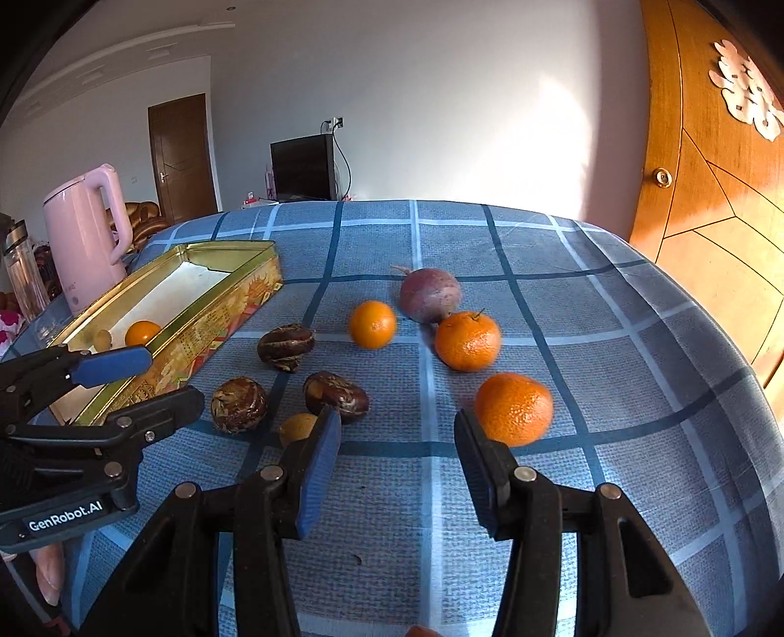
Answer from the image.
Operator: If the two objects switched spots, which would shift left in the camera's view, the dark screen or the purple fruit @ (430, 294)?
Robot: the purple fruit
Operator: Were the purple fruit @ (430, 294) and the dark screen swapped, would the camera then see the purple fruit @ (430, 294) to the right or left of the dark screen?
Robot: left
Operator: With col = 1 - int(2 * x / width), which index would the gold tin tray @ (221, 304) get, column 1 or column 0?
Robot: column 1
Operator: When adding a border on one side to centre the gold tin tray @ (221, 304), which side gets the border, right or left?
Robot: left
